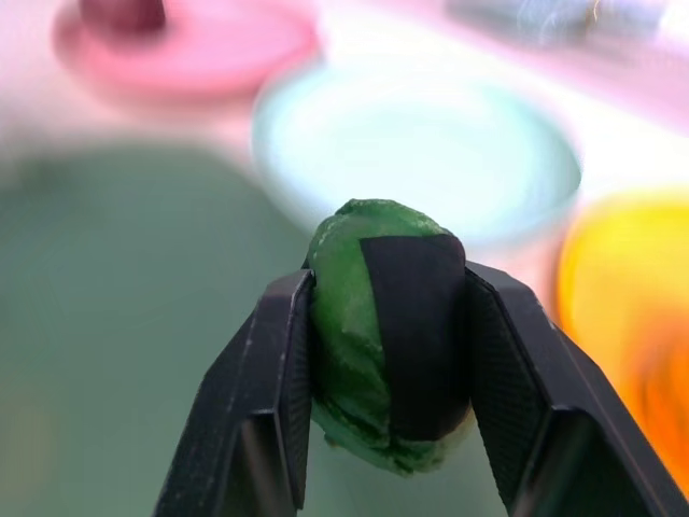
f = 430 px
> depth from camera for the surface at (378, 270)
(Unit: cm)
7.8 cm
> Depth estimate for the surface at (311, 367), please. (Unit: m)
0.080 m
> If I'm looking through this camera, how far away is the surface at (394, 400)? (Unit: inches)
2.8 in
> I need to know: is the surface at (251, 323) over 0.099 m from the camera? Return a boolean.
false
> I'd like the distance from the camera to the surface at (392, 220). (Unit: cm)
8.7 cm
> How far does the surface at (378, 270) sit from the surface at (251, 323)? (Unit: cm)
2.5 cm
